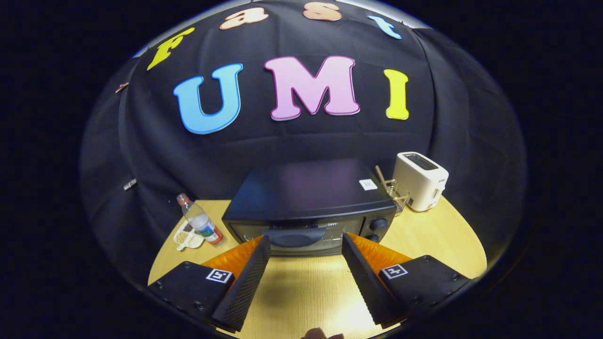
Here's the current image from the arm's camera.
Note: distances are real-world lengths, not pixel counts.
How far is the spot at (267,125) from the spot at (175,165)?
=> ~56.2 cm
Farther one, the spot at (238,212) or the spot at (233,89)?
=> the spot at (233,89)
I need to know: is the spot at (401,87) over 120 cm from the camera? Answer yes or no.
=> no
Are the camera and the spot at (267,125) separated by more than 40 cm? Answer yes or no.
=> yes
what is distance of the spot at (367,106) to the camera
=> ~58.5 cm
